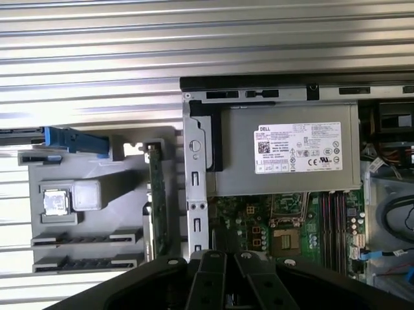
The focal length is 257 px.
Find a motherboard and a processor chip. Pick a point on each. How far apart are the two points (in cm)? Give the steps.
Motherboard: pixel (239, 220), depth ≈ 36.2 cm
Processor chip: pixel (55, 202), depth ≈ 35.8 cm
Gap in the image plane ≈ 26.2 cm
Depth gap = 36.2 − 35.8 = 0.4 cm
Straight-line distance = √(gap in the image plane² + depth gap²) = √(26.2² + 0.4²) = 26.2 cm
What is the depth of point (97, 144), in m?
0.308
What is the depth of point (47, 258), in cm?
36.5
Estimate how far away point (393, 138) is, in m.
0.303
